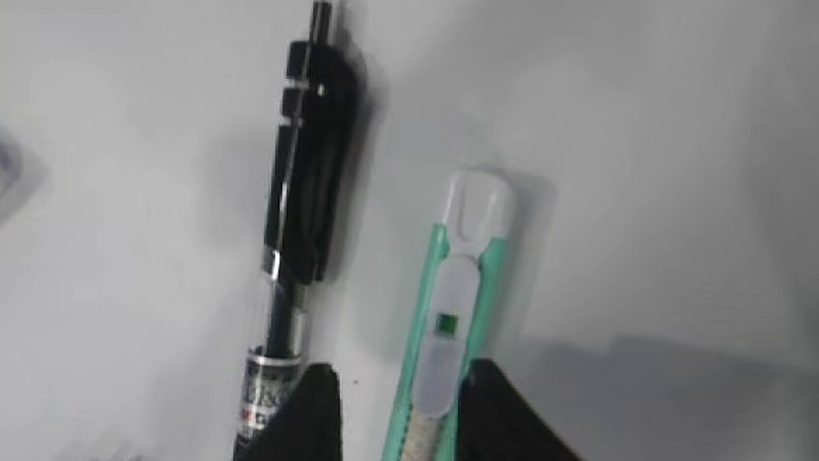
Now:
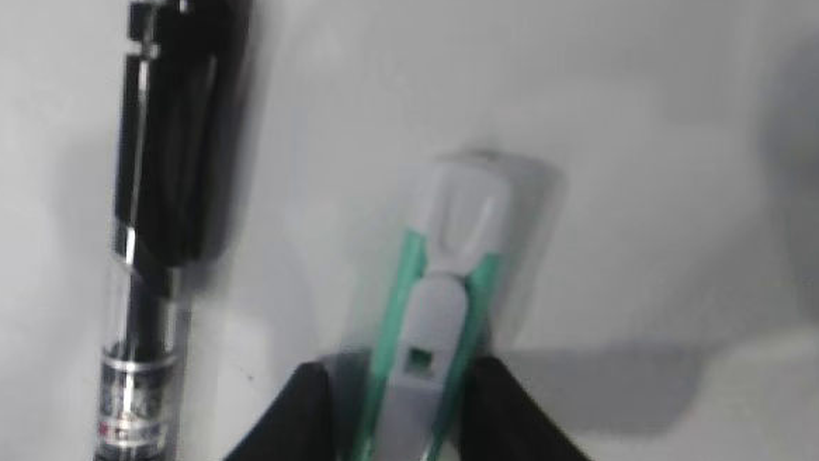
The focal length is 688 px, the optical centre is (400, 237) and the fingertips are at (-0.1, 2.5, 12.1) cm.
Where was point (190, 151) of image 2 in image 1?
[320, 196]
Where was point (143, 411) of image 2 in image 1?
[277, 399]
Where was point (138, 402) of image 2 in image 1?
[274, 392]
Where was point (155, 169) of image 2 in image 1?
[296, 208]
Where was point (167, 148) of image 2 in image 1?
[305, 193]
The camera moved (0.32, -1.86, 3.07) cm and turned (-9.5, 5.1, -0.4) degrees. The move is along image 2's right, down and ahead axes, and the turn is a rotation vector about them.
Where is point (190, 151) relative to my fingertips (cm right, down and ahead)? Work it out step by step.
Same point in image 1: (320, 196)
Lens distortion: small
Corrected for the turn = (320, 196) rotated by (9.5, -5.1, 0.4) degrees = (255, 77)
Disparity in y = 77 - 151 = -74 px
Pixels from centre = 77 - 237 = -160 px
Depth = (focal length * move down - pixels from centre * move ahead) / disparity = (688 * (-1.86) - (-160) * 3.07) / (-74) = (-1279.68 - (-491.2)) / (-74) = -788.48 / (-74) = 10.7 cm
Right of the camera = (x - centre x) * depth / focal length = (190 - 400) * 10.7 / 688 = -3.3 cm
Down from the camera = (y - centre y) * depth / focal length = (151 - 237) * 10.7 / 688 = -1.3 cm
From the fingertips = (right, down, depth) - fingertips = (-3.3, -1.3, 10.7) - (-0.1, 2.5, 12.1) = (-3.2, -3.8, -1.4) cm
Between the fingers? no
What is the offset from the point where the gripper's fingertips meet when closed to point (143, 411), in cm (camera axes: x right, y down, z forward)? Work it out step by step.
Same point in image 1: (277, 399)
Lens distortion: small
Corrected for the turn = (277, 399) rotated by (9.5, -5.1, 0.4) degrees = (216, 283)
Disparity in y = 283 - 411 = -128 px
Pixels from centre = 283 - 237 = 46 px
Depth = (focal length * move down - pixels from centre * move ahead) / disparity = (688 * (-1.86) - 46 * 3.07) / (-128) = (-1279.68 - 141.22) / (-128) = -1420.9 / (-128) = 11.1 cm
Right of the camera = (x - centre x) * depth / focal length = (143 - 400) * 11.1 / 688 = -4.1 cm
Down from the camera = (y - centre y) * depth / focal length = (411 - 237) * 11.1 / 688 = 2.8 cm
From the fingertips = (right, down, depth) - fingertips = (-4.1, 2.8, 11.1) - (-0.1, 2.5, 12.1) = (-4.0, 0.3, -1.0) cm
Between the fingers? maybe
